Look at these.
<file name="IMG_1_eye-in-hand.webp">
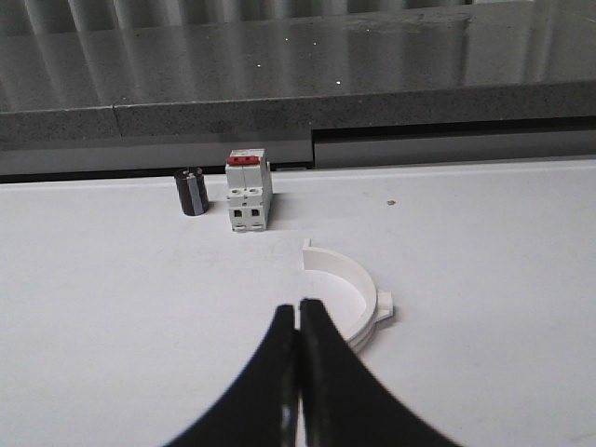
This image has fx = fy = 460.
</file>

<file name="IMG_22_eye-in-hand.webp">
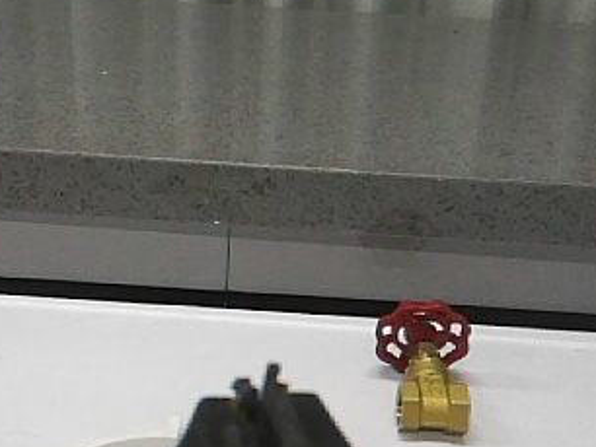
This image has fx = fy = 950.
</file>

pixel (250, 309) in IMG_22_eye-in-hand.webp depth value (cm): 61.8
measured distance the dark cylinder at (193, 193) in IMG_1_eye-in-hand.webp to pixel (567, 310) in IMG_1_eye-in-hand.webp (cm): 35.7
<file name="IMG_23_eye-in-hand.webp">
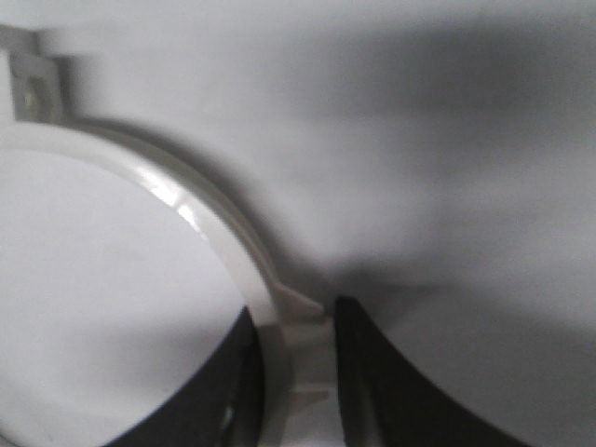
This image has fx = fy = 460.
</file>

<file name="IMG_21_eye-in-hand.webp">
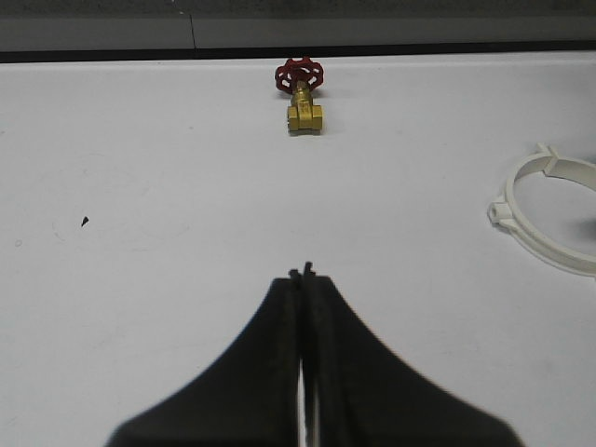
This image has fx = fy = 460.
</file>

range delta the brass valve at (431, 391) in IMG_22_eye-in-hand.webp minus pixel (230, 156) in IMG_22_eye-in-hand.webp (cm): -10.1
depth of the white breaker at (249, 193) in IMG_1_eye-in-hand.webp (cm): 45.0
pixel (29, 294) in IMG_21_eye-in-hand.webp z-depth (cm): 34.5
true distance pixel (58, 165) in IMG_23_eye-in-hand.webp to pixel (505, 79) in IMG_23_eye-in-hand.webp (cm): 11.5
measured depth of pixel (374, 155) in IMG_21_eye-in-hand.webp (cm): 44.9
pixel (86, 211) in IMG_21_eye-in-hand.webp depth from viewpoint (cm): 39.4
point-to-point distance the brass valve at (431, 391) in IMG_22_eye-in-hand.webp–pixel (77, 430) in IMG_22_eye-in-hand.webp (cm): 17.9
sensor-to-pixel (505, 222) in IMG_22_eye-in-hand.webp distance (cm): 58.0
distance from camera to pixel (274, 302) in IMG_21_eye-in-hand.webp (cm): 10.8
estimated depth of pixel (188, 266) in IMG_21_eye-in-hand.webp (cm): 36.3
